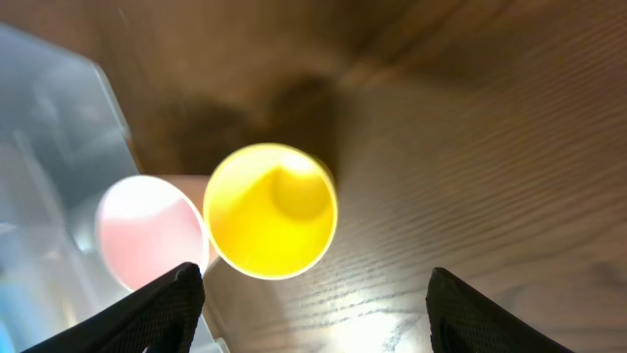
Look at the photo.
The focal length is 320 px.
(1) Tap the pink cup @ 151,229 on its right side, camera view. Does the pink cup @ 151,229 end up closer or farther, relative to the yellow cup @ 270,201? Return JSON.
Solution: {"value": "farther"}
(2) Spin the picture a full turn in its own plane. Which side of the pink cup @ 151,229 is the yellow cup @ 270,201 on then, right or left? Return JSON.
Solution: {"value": "right"}
